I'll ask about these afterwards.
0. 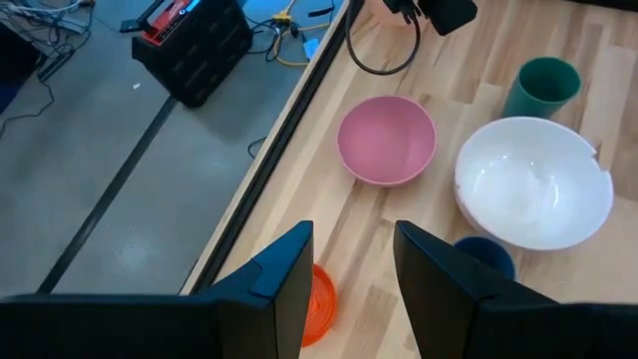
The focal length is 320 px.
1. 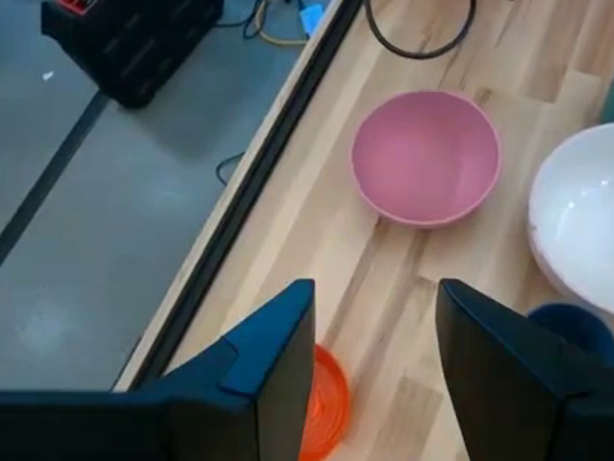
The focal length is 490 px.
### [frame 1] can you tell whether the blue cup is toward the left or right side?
right

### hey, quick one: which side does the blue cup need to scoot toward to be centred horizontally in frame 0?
left

